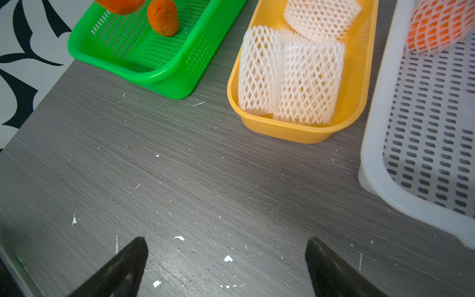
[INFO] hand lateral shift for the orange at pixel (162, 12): 14 cm to the left
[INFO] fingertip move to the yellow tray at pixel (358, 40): 18 cm to the right, 11 cm up, 21 cm forward
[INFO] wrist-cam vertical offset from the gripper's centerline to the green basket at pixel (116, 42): 12 cm up
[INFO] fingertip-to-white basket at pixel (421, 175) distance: 25 cm
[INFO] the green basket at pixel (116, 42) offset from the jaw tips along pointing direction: 35 cm
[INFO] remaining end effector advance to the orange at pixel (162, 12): 35 cm
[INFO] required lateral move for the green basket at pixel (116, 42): left
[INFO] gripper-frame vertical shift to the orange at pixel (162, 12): 17 cm up
